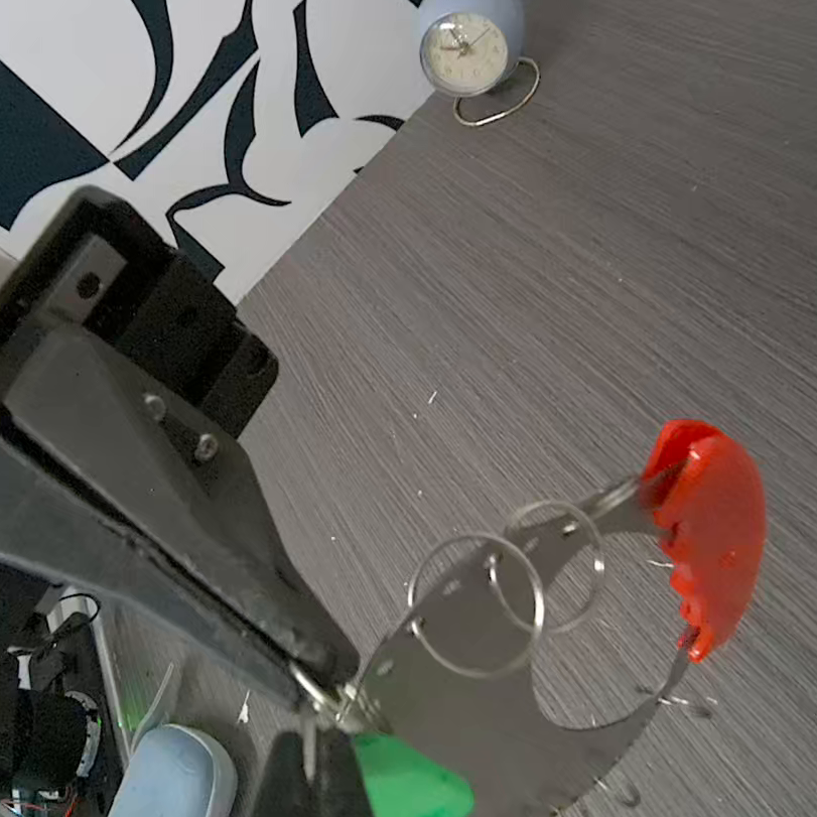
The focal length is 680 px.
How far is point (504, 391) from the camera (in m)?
0.462
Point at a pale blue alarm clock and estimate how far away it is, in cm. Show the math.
Position in the image: (474, 8)
Endpoints: (419, 57), (522, 33)
Size in pixels = sqrt((522 - 419)**2 + (57 - 33)**2) = 106 px
Actual size ~ 8.1 cm
Depth = focal length * actual size / size in pixels = 680 * 8.1 / 106 = 52.0 cm
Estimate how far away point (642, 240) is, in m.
0.452
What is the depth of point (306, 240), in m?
0.655
